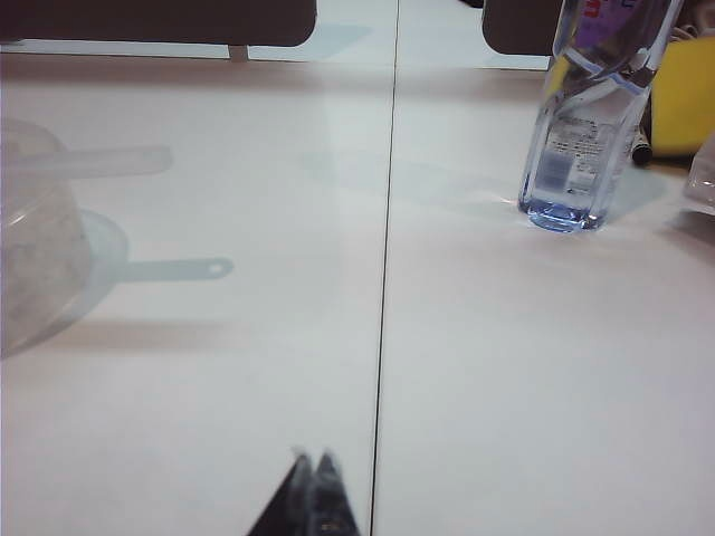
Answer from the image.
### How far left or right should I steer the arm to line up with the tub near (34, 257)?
165 millimetres left to line up with the tub near (34, 257).

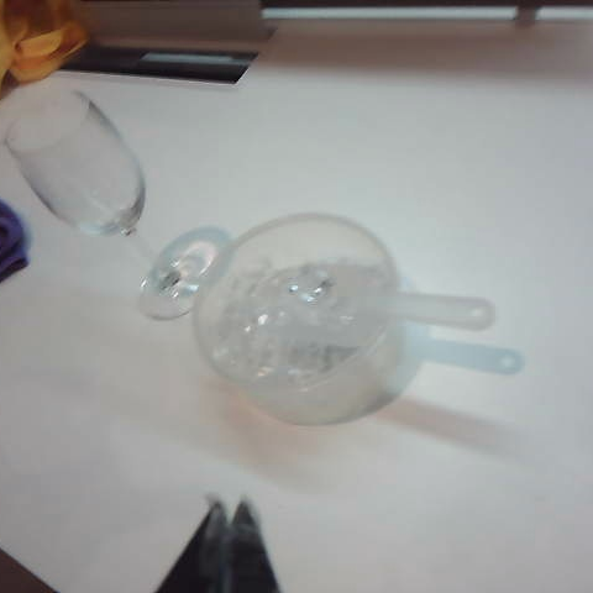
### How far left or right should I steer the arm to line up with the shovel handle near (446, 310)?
122 millimetres right to line up with the shovel handle near (446, 310).

